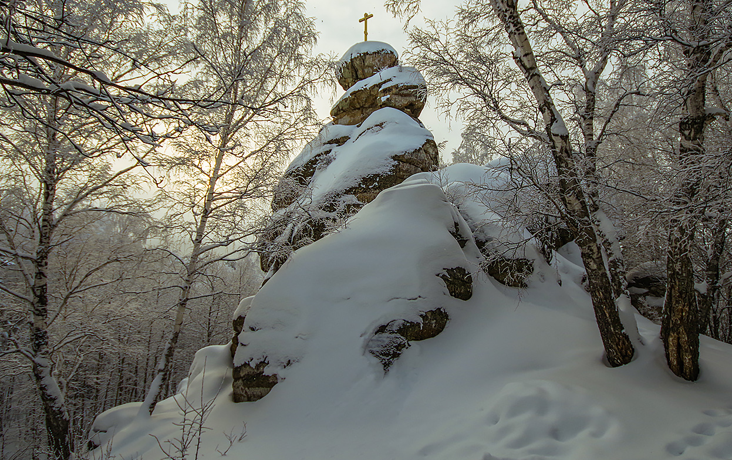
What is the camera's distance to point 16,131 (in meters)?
6.25

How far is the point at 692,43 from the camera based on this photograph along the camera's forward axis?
3.12 m

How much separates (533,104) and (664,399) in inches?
152

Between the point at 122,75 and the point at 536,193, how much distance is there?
6889 mm

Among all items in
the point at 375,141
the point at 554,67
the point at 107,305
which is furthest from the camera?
the point at 375,141

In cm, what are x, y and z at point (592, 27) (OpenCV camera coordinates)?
(321, -286, 498)

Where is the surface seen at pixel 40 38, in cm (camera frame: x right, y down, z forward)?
(-209, -124, 254)

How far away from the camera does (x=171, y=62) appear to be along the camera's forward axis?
697 centimetres

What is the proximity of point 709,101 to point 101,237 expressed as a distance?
46.2 feet

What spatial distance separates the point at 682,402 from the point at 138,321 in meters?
11.0

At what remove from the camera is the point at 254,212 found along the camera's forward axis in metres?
6.77

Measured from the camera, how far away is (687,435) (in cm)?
311

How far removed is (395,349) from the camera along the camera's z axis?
5.22m

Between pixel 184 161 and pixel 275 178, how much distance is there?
1.50 meters

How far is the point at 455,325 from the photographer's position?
5642mm

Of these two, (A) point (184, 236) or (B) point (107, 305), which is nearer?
(A) point (184, 236)

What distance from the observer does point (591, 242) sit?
4481mm

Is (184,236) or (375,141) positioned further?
(375,141)

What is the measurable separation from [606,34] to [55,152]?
269 inches

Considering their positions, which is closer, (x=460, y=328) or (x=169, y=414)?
(x=460, y=328)

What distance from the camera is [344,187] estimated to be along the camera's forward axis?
900 centimetres

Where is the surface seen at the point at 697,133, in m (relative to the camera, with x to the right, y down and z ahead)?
(3.67, -1.07, 3.85)

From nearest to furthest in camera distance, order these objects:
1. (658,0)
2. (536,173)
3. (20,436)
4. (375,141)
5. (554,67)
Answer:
(658,0) < (536,173) < (554,67) < (375,141) < (20,436)
